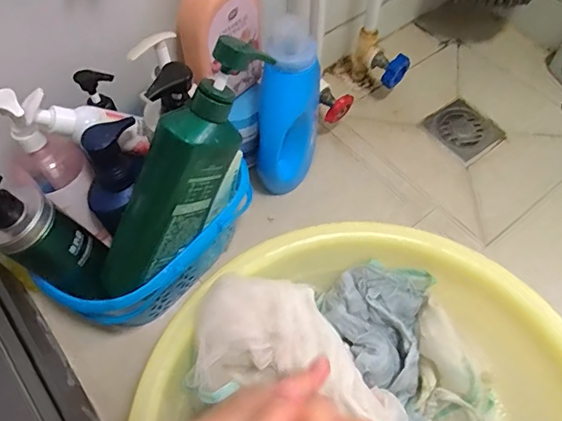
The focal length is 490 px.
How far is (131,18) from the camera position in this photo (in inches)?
21.56

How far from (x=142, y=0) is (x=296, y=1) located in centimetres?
19.7

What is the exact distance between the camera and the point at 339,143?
0.76 meters

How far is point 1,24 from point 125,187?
0.668 ft

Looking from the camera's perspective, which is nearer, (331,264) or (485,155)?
(331,264)

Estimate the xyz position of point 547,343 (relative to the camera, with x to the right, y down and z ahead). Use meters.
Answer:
(0.235, 0.117, 0.441)

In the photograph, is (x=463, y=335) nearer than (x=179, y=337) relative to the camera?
No

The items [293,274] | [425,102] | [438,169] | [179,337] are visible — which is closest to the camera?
[179,337]

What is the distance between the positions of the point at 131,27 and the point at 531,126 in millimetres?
616

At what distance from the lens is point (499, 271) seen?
46.4 centimetres

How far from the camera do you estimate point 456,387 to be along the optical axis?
1.564 ft

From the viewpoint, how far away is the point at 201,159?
0.44 m

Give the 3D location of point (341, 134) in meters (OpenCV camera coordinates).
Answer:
(0.094, -0.119, 0.772)

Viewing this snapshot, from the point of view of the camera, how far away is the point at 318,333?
0.45 m

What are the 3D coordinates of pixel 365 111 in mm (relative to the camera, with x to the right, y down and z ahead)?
(138, -161, 808)

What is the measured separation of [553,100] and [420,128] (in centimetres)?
22.8

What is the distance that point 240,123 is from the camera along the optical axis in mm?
650

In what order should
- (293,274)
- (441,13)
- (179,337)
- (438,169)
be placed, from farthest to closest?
(441,13) → (438,169) → (293,274) → (179,337)

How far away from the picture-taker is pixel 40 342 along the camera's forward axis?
63.6 cm

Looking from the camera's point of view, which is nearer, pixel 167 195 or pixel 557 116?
pixel 167 195

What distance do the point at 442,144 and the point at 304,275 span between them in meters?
0.40

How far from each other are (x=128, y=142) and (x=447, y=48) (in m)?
0.64

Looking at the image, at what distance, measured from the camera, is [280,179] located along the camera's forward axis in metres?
0.66
